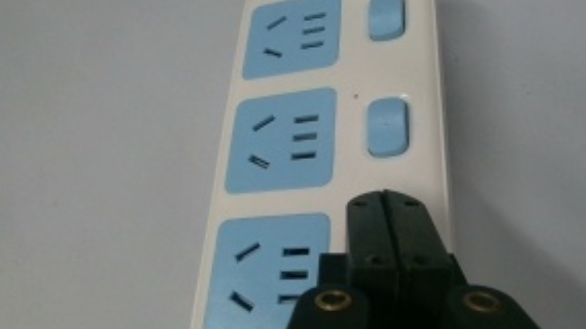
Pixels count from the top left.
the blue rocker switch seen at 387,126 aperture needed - 1.2 cm
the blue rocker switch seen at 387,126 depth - 12.6 cm
